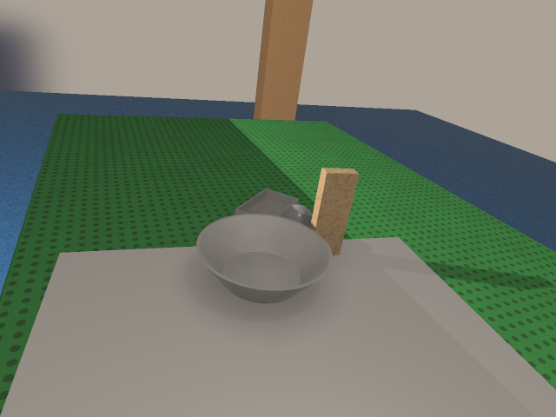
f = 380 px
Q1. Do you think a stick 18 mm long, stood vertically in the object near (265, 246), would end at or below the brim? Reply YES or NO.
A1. YES.

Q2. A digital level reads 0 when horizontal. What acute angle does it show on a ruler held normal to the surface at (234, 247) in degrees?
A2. 36°.

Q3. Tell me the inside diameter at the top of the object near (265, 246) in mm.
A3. 125 mm.

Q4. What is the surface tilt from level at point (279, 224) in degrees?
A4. 56°.

